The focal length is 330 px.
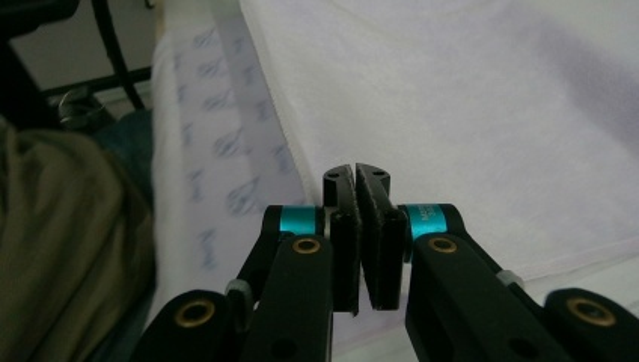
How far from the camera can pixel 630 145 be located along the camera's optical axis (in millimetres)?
215

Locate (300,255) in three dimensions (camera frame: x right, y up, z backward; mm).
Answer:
(-4, -16, -68)

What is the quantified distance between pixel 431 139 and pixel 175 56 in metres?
0.258

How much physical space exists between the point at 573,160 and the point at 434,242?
19.9 cm

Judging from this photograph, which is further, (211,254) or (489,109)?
(489,109)

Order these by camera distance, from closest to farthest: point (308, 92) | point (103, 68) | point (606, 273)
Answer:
point (606, 273) → point (308, 92) → point (103, 68)

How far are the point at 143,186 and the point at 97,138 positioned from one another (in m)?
0.103

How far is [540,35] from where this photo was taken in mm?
293

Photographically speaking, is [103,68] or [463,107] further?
[103,68]

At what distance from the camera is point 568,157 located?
21.3 cm

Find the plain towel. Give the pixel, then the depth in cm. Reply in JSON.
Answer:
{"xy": [466, 97], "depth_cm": 25.3}

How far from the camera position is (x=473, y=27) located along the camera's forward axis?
0.303 meters

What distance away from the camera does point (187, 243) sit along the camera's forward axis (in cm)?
19.6

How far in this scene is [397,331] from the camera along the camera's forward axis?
0.160 metres

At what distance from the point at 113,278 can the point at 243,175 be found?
0.150 metres

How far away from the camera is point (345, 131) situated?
0.225 meters

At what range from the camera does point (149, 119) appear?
1.304 ft

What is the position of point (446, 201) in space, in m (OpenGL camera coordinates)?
(0.078, -0.013, -0.199)
